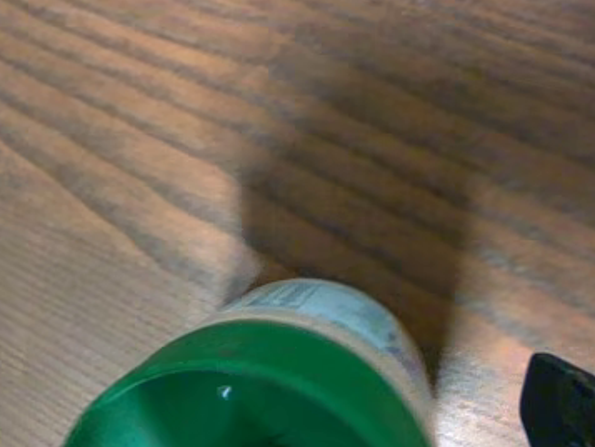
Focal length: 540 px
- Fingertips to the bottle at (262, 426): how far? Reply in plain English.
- The bottle at (262, 426) lies roughly 17 millimeters from the fingertips.
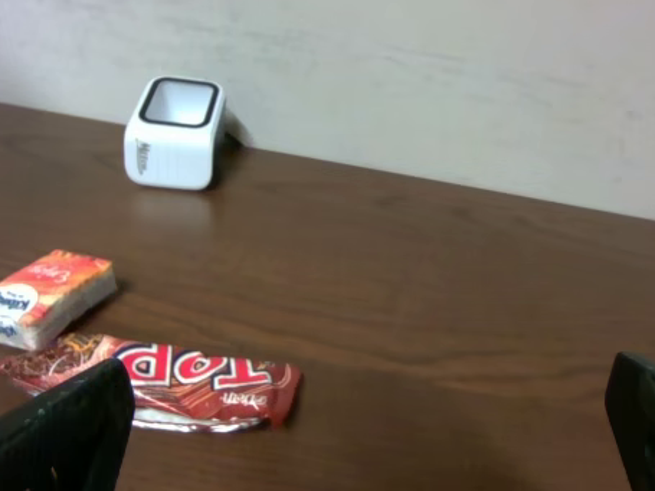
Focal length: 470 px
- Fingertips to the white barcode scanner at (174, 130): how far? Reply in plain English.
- The white barcode scanner at (174, 130) lies roughly 428 millimeters from the fingertips.
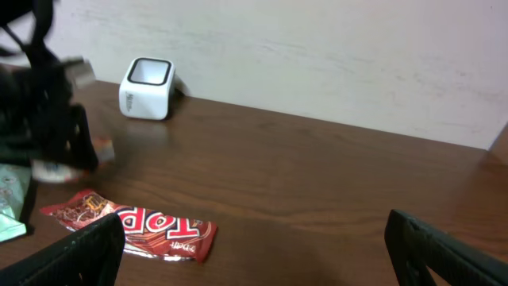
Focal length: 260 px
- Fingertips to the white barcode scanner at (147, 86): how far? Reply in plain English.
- The white barcode scanner at (147, 86) lies roughly 430 millimeters from the fingertips.
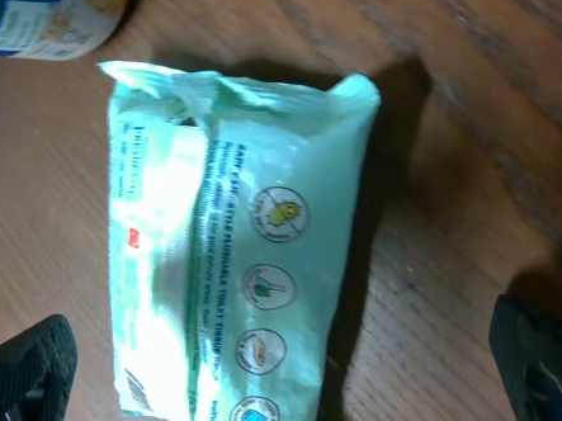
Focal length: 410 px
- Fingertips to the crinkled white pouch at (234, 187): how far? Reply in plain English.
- The crinkled white pouch at (234, 187) lies roughly 37 millimeters from the fingertips.
